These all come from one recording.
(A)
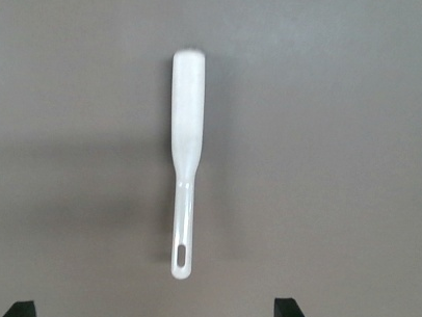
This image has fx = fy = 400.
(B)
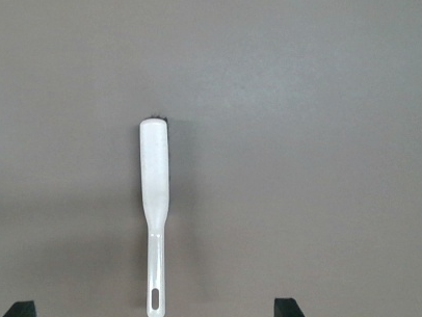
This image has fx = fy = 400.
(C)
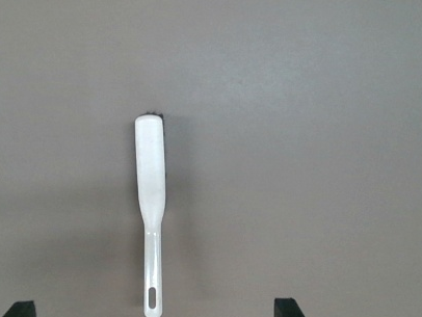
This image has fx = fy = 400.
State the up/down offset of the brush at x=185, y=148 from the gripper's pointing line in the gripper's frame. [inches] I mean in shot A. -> up 1.3
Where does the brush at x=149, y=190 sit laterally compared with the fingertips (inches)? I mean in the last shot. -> left 1.3
